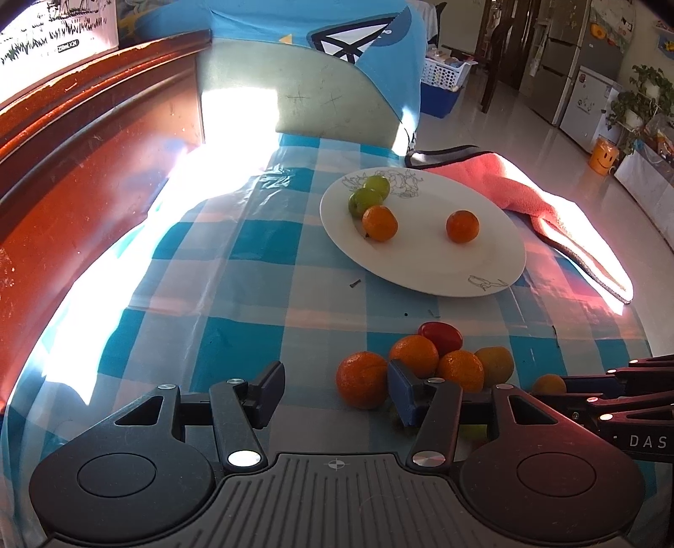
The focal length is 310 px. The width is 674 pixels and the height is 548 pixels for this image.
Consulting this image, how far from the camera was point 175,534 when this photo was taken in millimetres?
36

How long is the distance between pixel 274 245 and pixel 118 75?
0.719 feet

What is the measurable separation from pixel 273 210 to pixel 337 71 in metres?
0.226

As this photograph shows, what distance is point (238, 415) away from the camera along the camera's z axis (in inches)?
3.09

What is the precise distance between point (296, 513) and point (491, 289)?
0.228 meters

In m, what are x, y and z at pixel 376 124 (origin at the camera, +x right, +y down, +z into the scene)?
(0.055, -0.236, 0.398)

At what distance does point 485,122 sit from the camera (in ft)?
5.604

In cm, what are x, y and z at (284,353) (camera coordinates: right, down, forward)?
(-3.5, 4.1, 20.0)

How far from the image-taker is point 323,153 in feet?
1.289

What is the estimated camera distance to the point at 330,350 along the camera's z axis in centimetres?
20.4

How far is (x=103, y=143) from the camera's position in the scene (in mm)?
199

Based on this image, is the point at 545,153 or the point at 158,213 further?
the point at 545,153

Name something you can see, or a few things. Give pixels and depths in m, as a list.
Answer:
- pink towel (548, 198): 0.311 m
- white plate (426, 266): 0.256 m
- orange (362, 380): 0.165 m
- red-brown wooden board (84, 169): 0.184 m

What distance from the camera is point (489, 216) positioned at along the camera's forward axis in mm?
310

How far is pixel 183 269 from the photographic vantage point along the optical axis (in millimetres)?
240

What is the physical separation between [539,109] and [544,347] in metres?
3.455

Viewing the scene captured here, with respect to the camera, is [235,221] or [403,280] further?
[235,221]
